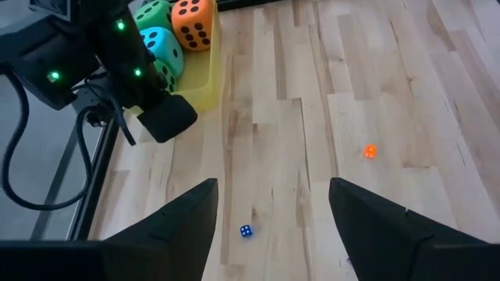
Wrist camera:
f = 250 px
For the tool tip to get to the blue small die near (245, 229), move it 0.8 in left, 7.0 in down and 7.5 in forward.
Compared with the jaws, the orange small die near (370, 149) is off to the right.
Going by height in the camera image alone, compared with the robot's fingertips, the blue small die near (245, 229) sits lower.
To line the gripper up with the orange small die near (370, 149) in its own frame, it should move 6.4 in right and 3.1 in down.
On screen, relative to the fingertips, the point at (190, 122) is higher.
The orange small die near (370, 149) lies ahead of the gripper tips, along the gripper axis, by 9.7 in.
